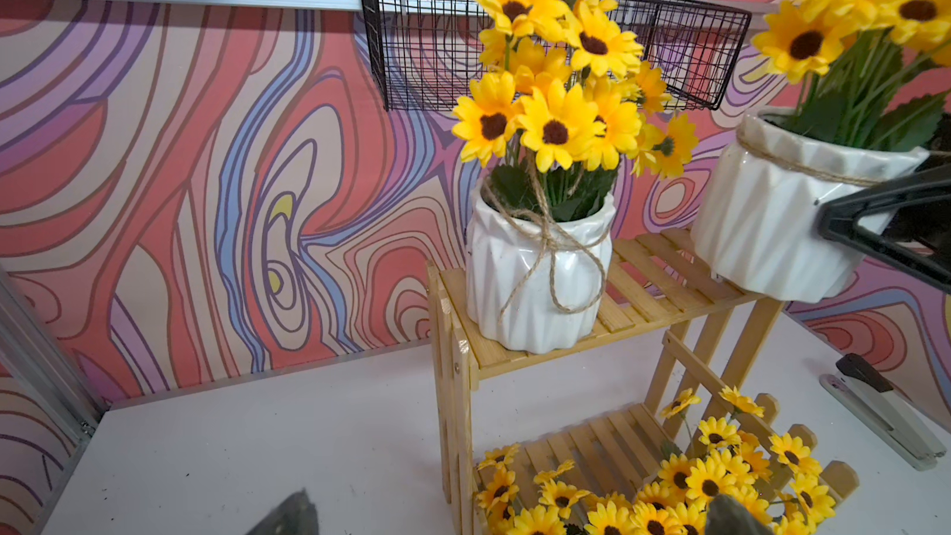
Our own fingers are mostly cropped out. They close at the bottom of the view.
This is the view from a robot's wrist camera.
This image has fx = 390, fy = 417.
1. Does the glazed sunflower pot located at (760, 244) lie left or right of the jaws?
Right.
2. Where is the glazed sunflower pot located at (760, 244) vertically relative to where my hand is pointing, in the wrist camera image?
1.1 centimeters up.
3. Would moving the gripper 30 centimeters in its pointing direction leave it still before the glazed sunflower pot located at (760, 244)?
No.
